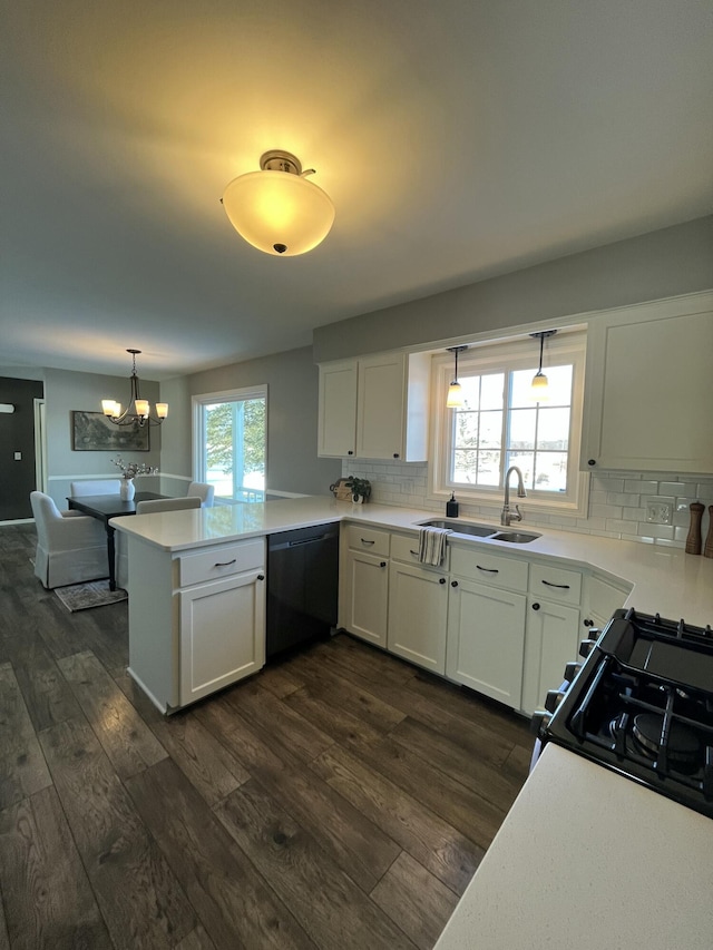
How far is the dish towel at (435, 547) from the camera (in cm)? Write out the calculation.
Edges: (433, 527), (433, 567)
Actual size ≈ 22.9 cm
Apparent size = 567 - 527 = 40 px
Focal length ≈ 390 px
Depth = focal length × actual size / apparent size = 390 × 22.9 / 40 = 223.3 cm
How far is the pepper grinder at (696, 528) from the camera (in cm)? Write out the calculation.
Edges: (697, 501), (693, 555)
Actual size ≈ 25.6 cm
Apparent size = √((697 - 693)² + (555 - 501)²) = 54 px
Depth = focal length × actual size / apparent size = 390 × 25.6 / 54 = 184.9 cm
